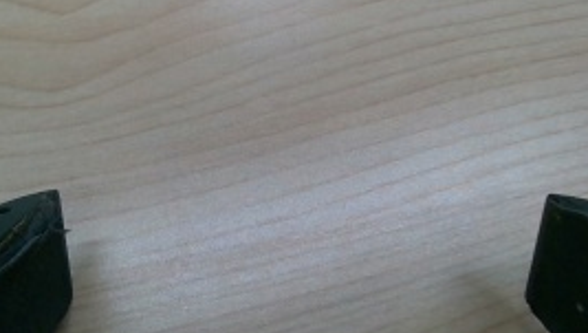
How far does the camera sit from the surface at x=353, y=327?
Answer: 93 mm
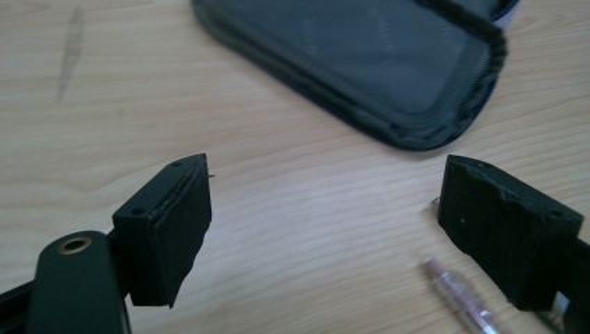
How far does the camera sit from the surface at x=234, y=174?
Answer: 169 mm
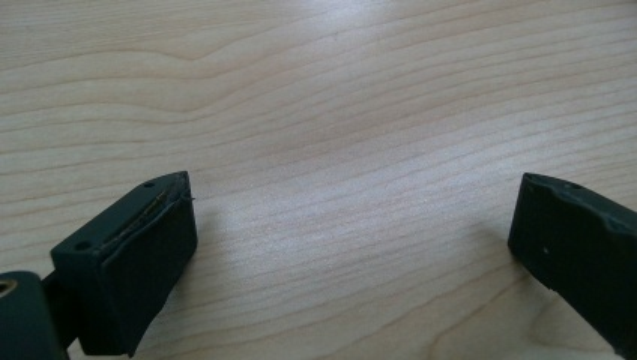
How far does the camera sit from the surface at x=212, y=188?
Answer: 102 mm
